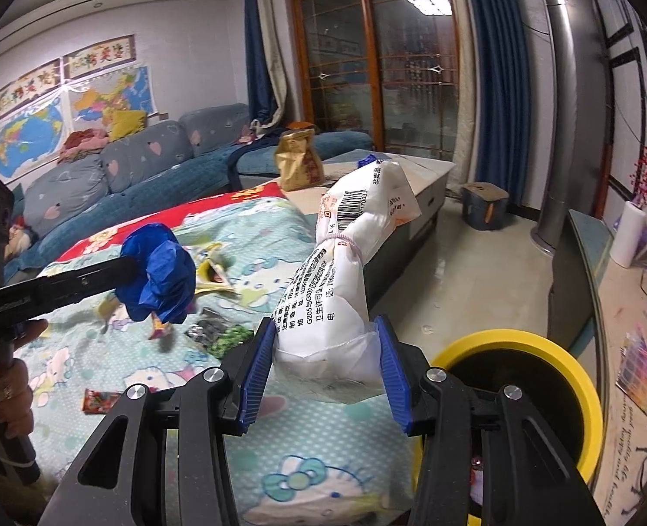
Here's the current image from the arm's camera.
what depth is pixel (x=213, y=160) at
(in centimeters) A rough figure will do.
=> 211 centimeters
Depth to pixel (x=353, y=43), please. (in centimeters) A rough figure will do.
=> 187 centimeters
Say the depth of pixel (x=251, y=52). (in centimeters) A rough figure will do.
=> 212 centimeters
Does the camera see pixel (x=508, y=91) from a shorter distance than pixel (x=450, y=343)? Yes or no?
=> no
depth from camera for pixel (x=239, y=327)
(in centimeters) A rough figure will do.
=> 26 centimeters
Give me the direct distance from pixel (x=251, y=52) to pixel (x=508, y=91). (in centimeters) A rough figure will do.
=> 246 centimeters
How distant is pixel (x=353, y=43) from pixel (x=213, y=160)? (in centimeters) A rough figure will do.
=> 172 centimeters
the depth at pixel (x=133, y=344)? (in centimeters) A rough figure will do.
=> 26 centimeters
